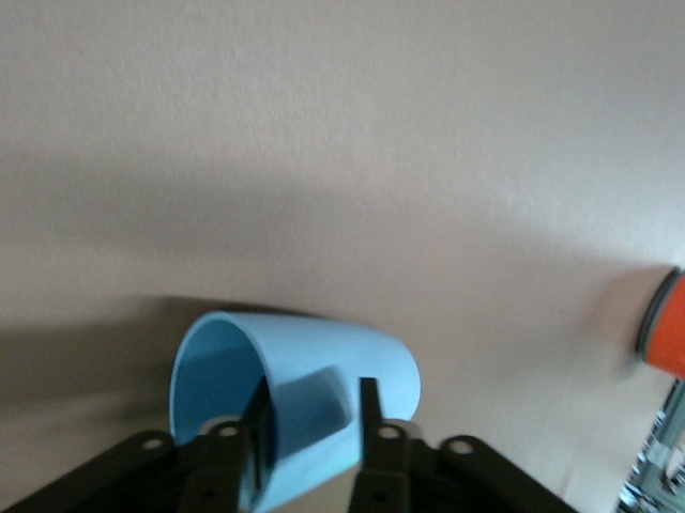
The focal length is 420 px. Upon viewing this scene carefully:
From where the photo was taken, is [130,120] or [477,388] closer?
[130,120]

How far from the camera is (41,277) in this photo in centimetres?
14.2

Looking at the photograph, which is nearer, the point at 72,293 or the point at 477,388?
the point at 72,293

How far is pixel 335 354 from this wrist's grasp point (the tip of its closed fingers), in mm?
26

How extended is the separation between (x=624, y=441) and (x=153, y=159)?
109.4 centimetres

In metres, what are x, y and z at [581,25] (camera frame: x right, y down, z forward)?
(0.172, -0.172, 0.299)

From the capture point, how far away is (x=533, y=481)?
0.10 meters

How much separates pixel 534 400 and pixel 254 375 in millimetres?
386

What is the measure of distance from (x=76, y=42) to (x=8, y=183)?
49 mm

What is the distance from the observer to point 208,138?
6.38 inches

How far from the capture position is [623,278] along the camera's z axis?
0.54 m

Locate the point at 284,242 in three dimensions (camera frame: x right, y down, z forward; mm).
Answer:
(-30, -9, 199)

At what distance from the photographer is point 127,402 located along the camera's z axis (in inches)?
6.89

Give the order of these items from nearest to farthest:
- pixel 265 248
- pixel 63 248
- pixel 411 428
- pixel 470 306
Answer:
pixel 411 428
pixel 63 248
pixel 265 248
pixel 470 306

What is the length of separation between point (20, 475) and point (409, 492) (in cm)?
15.7

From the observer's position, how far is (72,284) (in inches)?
5.85

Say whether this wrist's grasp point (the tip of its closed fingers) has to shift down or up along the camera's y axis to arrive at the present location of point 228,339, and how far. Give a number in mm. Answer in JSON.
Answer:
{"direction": "up", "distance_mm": 26}

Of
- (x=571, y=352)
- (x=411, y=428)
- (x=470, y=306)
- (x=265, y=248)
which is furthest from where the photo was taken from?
(x=571, y=352)

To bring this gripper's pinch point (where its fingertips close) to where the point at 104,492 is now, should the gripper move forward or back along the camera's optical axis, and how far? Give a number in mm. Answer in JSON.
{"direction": "back", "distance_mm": 72}

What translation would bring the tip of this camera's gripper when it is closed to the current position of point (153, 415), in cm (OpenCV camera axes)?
(-7.6, 0.7, 2.0)

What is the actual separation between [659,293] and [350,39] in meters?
0.71

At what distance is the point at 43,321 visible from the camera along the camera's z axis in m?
0.15

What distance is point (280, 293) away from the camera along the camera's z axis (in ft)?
0.68

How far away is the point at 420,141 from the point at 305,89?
80mm

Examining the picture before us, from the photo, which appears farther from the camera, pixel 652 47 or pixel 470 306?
pixel 652 47

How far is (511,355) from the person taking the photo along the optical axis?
0.40m

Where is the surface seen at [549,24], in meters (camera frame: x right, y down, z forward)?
(0.136, -0.159, 0.275)
